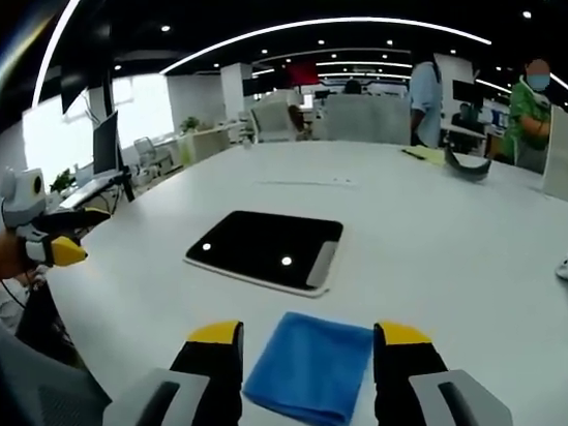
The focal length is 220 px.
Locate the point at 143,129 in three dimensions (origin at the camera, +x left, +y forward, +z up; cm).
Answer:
(321.7, 396.9, 193.7)

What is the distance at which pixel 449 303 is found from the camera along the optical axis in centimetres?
18.4

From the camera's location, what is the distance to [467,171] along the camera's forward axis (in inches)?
18.95

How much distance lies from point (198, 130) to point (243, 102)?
7.463ft

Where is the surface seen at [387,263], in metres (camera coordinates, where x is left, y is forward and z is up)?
(-0.139, 0.265, -0.066)

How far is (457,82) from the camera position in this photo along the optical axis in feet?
7.59

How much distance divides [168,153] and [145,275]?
426.4 centimetres

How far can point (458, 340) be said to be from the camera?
0.460 feet

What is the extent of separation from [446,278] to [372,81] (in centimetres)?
669.1

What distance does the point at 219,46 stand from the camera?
3.60 meters

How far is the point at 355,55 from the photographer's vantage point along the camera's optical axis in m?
4.97

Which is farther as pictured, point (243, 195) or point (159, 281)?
point (243, 195)

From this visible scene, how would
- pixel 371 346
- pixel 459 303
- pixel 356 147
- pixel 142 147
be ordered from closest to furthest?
pixel 371 346 < pixel 459 303 < pixel 356 147 < pixel 142 147

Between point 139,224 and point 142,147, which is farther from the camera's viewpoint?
point 142,147

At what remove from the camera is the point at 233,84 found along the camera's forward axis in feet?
17.35

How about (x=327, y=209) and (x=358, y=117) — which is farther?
(x=358, y=117)

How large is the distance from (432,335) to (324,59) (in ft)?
23.67

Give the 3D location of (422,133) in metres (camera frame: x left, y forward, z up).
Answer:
(-1.073, 1.388, 0.645)

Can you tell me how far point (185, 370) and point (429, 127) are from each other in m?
1.89

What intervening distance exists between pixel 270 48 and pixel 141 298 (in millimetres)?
6139

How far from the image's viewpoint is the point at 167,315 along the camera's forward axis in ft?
0.74

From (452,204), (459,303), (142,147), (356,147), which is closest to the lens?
(459,303)

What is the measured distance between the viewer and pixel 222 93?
19.091ft
